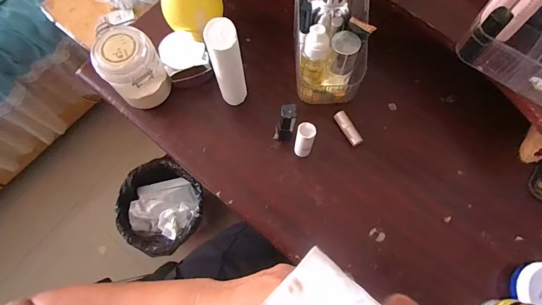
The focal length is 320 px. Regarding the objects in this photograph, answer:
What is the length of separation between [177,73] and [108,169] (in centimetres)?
93.0

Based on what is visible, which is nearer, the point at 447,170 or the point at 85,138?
the point at 447,170

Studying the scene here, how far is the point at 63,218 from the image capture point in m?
1.174

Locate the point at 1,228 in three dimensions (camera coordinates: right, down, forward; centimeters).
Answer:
(-93.1, 26.1, 110.7)

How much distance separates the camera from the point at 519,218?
425mm

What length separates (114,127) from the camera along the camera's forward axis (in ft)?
3.966

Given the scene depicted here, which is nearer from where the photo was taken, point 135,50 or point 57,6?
point 135,50

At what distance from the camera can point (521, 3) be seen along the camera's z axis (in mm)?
363

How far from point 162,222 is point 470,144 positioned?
747 mm

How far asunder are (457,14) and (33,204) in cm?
134.9

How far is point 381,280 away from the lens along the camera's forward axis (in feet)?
1.331

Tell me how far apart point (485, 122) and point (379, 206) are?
0.211m

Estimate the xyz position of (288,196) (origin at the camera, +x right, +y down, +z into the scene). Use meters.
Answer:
(0.023, 0.060, 0.437)

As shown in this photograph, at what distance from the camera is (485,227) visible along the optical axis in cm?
42.4

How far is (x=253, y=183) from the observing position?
44.4 centimetres

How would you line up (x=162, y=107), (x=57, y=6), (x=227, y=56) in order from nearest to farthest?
1. (x=227, y=56)
2. (x=162, y=107)
3. (x=57, y=6)

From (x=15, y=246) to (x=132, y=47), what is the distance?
1.123m

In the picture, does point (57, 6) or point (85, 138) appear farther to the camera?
point (85, 138)

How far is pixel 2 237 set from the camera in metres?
1.108

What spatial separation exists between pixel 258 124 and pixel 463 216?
30.6 cm

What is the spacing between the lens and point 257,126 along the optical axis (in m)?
0.469

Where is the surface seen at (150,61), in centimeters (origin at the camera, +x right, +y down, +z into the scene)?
(-15.5, -11.7, 41.1)

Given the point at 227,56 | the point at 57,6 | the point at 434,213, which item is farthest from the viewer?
the point at 57,6
